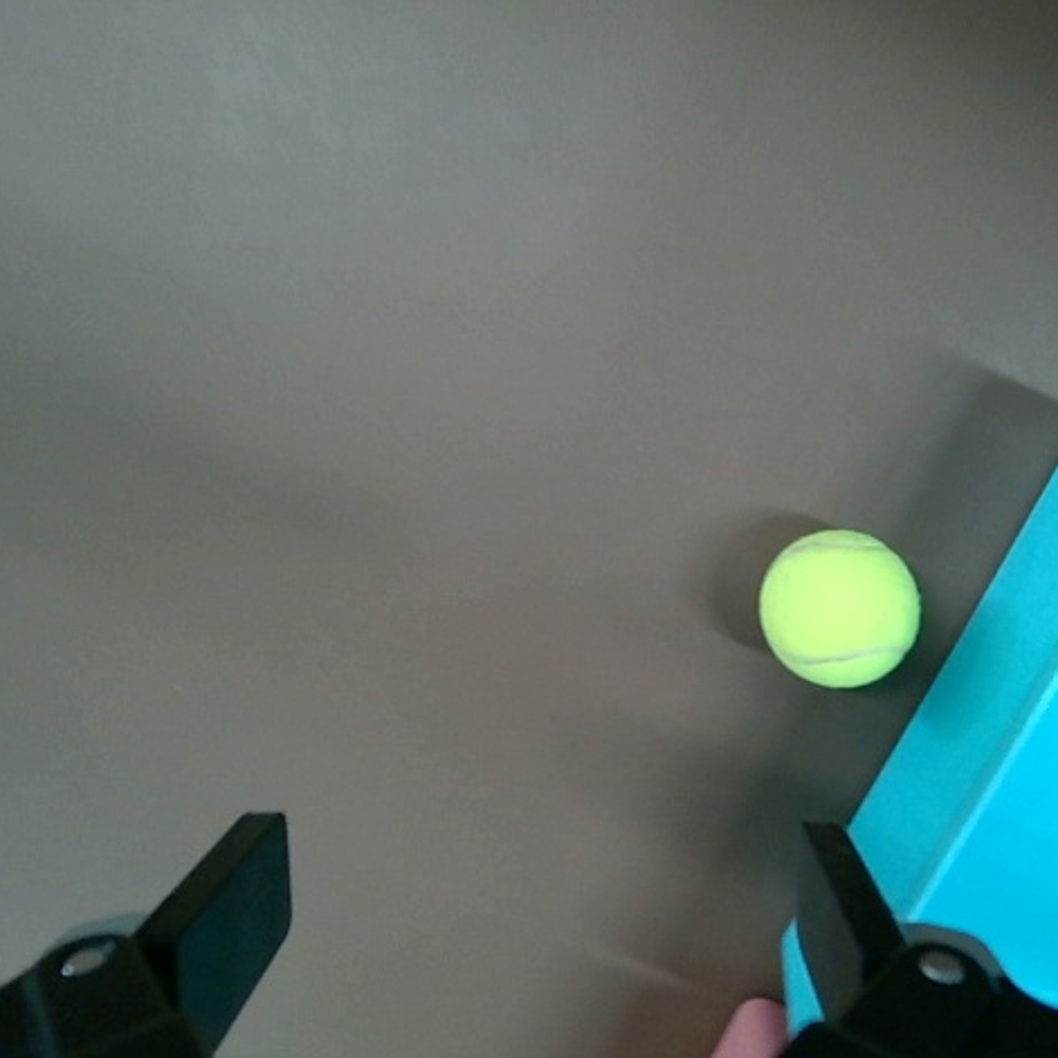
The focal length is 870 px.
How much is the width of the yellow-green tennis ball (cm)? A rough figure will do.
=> 6
